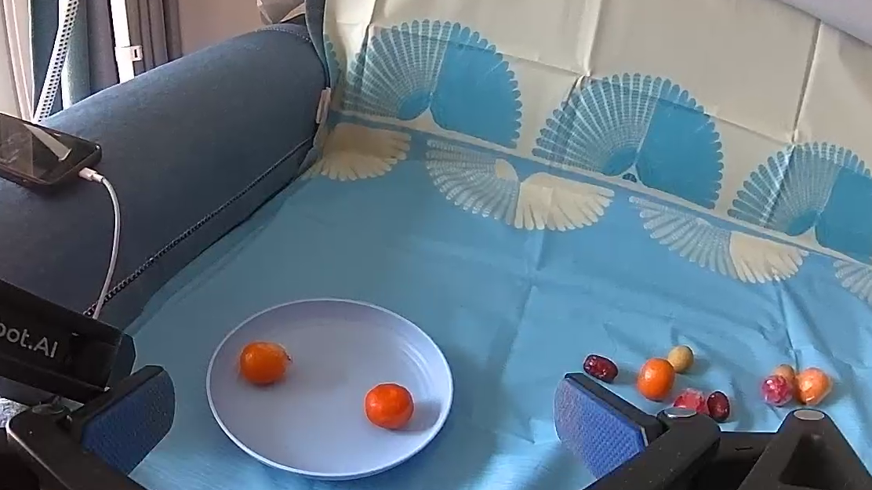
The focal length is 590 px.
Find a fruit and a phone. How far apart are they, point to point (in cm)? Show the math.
Fruit: at (390, 406), depth ≈ 42.0 cm
Phone: at (1, 144), depth ≈ 45.0 cm
Gap across the image ≈ 40.1 cm
Depth gap = 45.0 - 42.0 = 3.0 cm
Distance = √(gap across the image² + depth gap²) = √(40.1² + 3.0²) = 40.2 cm
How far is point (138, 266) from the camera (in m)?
0.51
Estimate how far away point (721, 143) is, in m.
0.67
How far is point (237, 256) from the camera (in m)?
0.59
